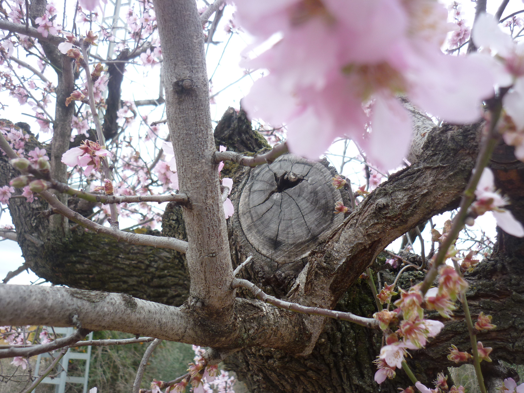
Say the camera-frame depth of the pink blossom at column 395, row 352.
24.2 centimetres

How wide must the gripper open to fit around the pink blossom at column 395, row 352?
2.2 centimetres

